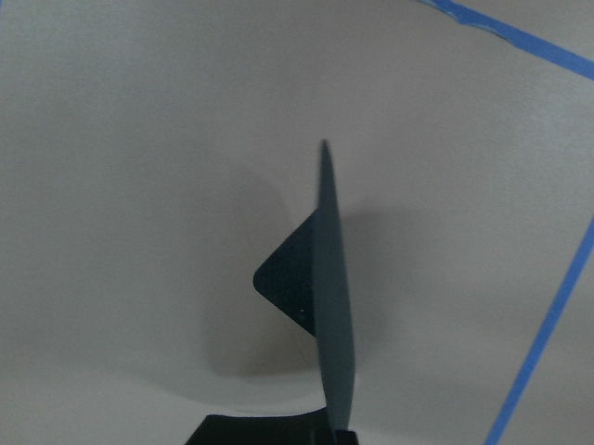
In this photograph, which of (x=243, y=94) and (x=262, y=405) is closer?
(x=243, y=94)

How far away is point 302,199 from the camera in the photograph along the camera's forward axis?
0.261m

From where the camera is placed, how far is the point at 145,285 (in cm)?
27.6

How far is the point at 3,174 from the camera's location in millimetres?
267

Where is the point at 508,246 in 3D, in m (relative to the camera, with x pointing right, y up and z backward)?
(0.130, -0.016, -0.264)

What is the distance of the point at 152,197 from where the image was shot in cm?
26.6

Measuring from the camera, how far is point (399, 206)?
26.1 centimetres

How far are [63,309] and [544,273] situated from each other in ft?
1.012

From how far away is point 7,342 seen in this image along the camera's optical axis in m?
0.284

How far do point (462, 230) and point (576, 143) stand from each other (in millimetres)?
84

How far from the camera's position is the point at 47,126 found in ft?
0.857

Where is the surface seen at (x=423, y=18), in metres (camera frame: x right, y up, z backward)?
(0.072, 0.116, -0.245)

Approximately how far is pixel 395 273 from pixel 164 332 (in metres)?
0.154

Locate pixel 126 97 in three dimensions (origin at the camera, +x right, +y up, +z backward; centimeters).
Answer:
(-10.2, 7.4, -25.6)

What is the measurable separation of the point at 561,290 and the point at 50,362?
33.6 cm

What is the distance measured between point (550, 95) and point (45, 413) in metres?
0.382

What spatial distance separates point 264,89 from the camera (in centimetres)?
25.2

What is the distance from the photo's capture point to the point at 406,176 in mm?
258

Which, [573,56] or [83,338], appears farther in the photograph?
[83,338]

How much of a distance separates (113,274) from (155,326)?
4.3cm
